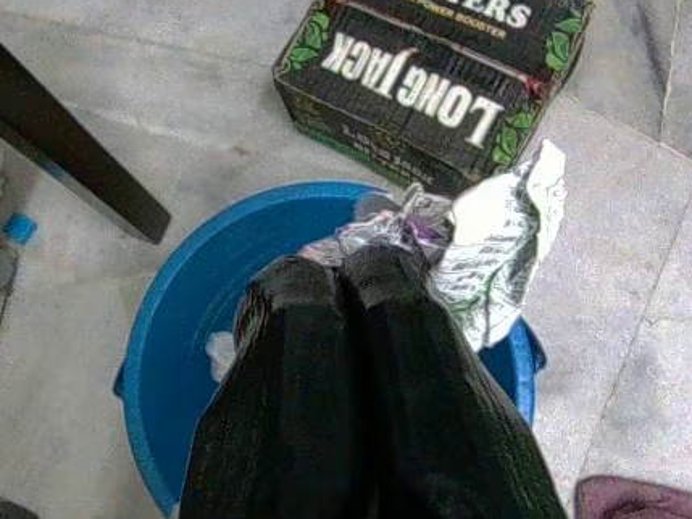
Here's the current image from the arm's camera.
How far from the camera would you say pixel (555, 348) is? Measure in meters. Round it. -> Depth: 0.68 meters.
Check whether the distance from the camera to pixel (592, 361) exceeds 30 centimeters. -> Yes
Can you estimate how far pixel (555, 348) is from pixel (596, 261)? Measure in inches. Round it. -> Best guess: 4 inches.
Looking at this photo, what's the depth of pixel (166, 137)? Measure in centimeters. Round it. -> About 73 centimeters.
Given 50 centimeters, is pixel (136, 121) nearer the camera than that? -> No
